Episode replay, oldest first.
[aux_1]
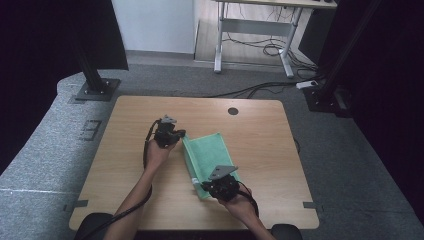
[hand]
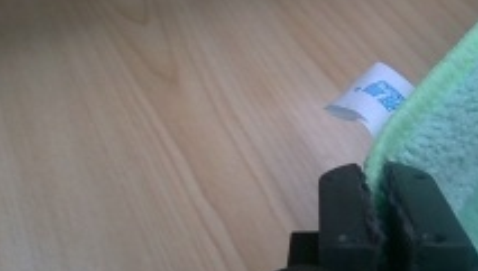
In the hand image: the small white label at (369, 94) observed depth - 18.9 cm.
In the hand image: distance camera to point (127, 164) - 19.4 cm.
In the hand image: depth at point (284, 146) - 18.5 cm.
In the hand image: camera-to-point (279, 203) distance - 17.2 cm.
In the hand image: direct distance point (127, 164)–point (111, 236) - 2.9 cm.
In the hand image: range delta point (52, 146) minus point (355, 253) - 13.3 cm.
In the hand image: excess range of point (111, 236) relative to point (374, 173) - 7.1 cm.
